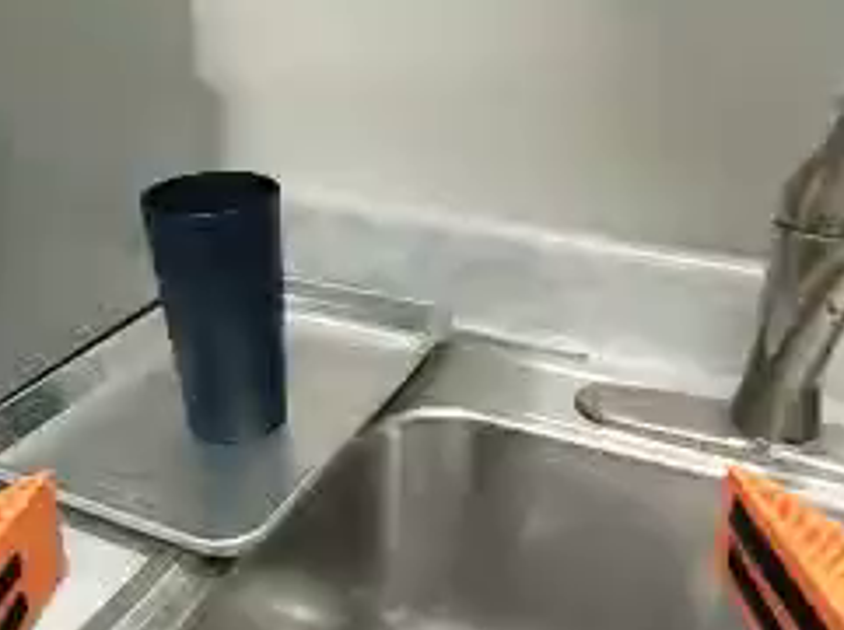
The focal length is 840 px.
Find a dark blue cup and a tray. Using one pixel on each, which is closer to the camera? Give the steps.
Dark blue cup: at (215, 218), depth: about 49.0 cm
Tray: at (106, 425), depth: about 57.9 cm
Comparison: 49.0 < 57.9
Answer: dark blue cup
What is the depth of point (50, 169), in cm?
57.1
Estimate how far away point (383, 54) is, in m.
0.685
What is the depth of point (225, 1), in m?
0.723
